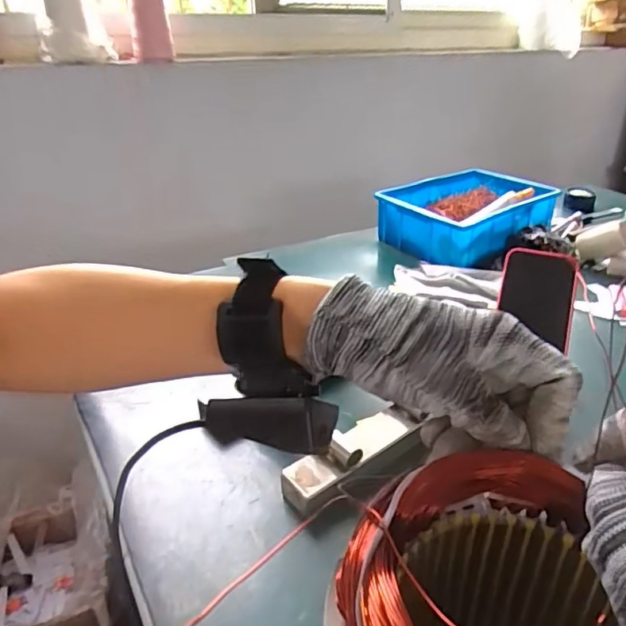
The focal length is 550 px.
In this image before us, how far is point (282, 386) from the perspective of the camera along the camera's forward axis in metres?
0.299

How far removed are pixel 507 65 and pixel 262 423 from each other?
1.523 meters

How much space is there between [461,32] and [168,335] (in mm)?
1394

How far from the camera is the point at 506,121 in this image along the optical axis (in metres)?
1.603

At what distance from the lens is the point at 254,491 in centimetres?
47.9

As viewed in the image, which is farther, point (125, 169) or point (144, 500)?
point (125, 169)

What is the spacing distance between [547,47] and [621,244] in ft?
3.146

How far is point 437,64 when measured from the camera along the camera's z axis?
1419 mm

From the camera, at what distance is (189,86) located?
1105 millimetres

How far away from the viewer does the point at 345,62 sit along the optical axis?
130.1 centimetres

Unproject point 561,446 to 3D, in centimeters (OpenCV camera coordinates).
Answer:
(11.9, 6.4, 25.8)

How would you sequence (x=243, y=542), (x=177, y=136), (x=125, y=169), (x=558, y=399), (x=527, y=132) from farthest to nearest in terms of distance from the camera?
(x=527, y=132)
(x=125, y=169)
(x=177, y=136)
(x=243, y=542)
(x=558, y=399)

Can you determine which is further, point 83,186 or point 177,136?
point 83,186

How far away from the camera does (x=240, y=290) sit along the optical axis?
0.292 m

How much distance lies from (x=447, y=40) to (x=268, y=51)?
1.648 feet

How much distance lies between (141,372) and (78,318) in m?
0.044

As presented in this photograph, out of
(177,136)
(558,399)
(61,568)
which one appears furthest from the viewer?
(177,136)

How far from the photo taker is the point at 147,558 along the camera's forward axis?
0.431m

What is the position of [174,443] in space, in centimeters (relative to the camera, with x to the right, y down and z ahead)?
(-12.9, 12.3, 53.6)

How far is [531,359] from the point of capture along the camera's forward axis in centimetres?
26.0

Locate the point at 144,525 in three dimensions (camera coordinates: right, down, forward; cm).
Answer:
(-13.4, 17.1, 46.1)

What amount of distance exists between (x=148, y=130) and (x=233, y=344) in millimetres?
1061

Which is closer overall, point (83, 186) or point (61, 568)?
point (61, 568)
